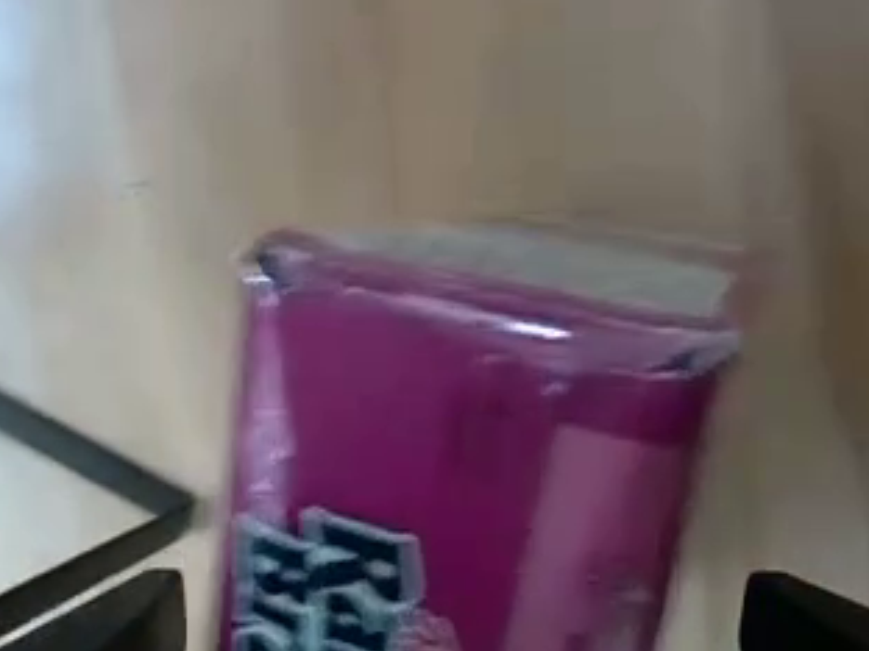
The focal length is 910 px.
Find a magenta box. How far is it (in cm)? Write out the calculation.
Location: (447, 577)
Edges: (220, 568), (662, 605)
Size in pixels = √((662 - 220)² + (605 - 568)²) = 444 px
True size ≈ 4.0 cm
Depth = focal length × true size / size in pixels = 910 × 4.0 / 444 = 8.2 cm
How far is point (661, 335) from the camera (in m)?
0.069
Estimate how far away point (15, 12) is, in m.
0.223
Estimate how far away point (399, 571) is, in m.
0.079
